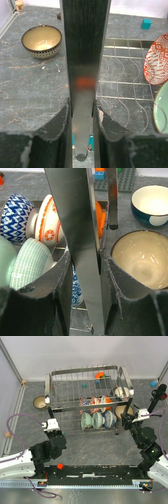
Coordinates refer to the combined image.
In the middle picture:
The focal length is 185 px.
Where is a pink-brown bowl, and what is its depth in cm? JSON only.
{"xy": [147, 259], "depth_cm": 37.9}
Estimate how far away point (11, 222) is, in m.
0.352
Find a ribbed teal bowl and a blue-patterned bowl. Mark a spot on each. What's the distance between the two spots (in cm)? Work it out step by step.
Ribbed teal bowl: at (32, 263), depth ≈ 26.8 cm
Blue-patterned bowl: at (17, 218), depth ≈ 35.4 cm
Difference across the image ≈ 9.2 cm
Depth difference = 35.4 - 26.8 = 8.6 cm
Total distance = √(difference across the image² + depth difference²) = √(9.2² + 8.6²) = 12.6 cm
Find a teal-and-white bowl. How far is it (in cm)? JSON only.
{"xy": [156, 205], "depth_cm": 46.1}
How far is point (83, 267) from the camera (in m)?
0.134
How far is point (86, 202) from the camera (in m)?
0.096
